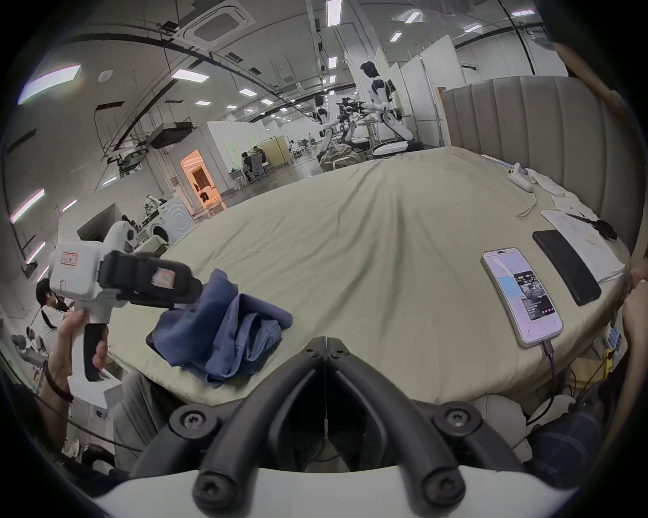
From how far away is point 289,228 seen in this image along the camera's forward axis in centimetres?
51.0

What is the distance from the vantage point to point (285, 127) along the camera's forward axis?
21.353ft

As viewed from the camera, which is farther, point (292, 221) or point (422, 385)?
point (292, 221)

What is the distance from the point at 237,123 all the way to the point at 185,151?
2433mm

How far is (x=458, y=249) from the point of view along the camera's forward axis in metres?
0.25

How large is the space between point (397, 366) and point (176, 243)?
4.658 feet

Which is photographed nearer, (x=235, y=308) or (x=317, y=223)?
(x=235, y=308)

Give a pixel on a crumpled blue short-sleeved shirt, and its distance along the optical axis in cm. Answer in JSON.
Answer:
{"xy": [225, 333], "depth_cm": 19.5}

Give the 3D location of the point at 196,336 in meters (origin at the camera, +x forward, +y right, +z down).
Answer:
(0.179, -0.148, 0.090)

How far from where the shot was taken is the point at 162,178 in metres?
5.20

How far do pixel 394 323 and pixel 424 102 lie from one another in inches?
157.27

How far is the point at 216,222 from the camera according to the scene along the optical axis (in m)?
0.99

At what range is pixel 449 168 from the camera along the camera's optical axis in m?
0.54

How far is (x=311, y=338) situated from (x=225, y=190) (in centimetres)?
793.2

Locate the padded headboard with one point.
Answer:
(546, 134)

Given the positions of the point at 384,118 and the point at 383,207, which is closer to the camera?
the point at 383,207

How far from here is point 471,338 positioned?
152 millimetres

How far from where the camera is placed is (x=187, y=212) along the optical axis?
2.57 m

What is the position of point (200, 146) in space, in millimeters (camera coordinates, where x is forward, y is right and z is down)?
(5468, -4648, -4262)
